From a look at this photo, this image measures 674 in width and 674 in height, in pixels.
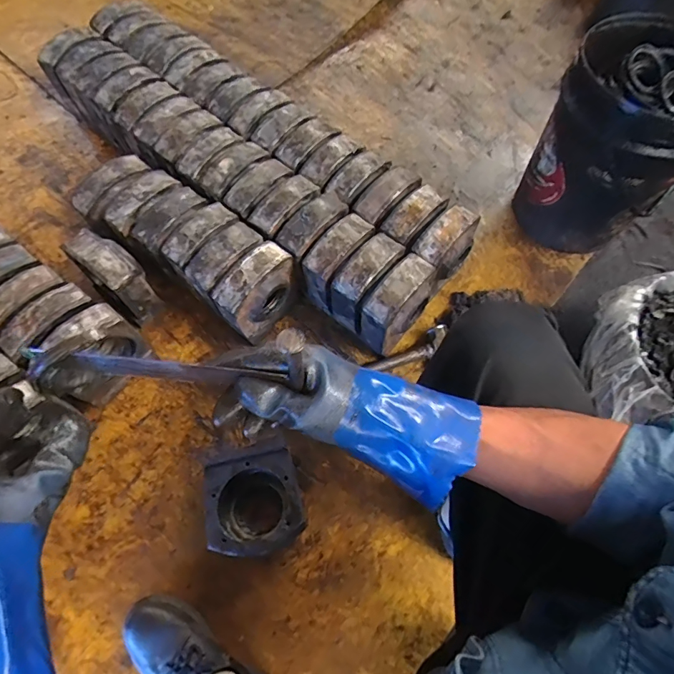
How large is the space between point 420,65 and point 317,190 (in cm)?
87.7

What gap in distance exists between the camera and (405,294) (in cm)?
77.7

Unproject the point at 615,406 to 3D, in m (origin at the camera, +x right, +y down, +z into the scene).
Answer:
(0.499, 0.124, 0.753)

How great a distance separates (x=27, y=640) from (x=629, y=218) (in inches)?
49.10

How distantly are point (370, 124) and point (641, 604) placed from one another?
129.9 centimetres

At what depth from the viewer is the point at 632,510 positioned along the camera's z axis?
1.052ft

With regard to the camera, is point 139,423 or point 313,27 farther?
point 313,27

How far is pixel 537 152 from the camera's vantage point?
1.05 meters

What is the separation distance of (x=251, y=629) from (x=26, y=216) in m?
1.08

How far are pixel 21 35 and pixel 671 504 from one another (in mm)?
1963

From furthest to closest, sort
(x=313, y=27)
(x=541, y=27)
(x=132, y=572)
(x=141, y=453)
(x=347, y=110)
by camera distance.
1. (x=541, y=27)
2. (x=313, y=27)
3. (x=347, y=110)
4. (x=141, y=453)
5. (x=132, y=572)

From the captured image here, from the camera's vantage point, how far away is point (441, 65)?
146.4 cm

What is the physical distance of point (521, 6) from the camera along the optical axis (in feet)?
6.10

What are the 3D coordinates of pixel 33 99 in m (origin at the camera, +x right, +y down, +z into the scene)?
(-0.903, -0.708, 1.253)

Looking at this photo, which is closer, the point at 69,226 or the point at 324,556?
the point at 324,556

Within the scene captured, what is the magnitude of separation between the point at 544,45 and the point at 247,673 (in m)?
2.58

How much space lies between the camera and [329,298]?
2.863 feet

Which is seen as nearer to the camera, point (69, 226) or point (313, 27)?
point (69, 226)

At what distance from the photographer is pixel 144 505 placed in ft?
2.64

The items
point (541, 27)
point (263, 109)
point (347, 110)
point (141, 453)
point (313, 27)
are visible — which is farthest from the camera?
point (541, 27)

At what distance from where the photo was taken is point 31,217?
3.494 ft

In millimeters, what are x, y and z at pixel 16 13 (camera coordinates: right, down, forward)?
(-1087, -1099, 1430)

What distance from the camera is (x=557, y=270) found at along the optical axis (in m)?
1.06
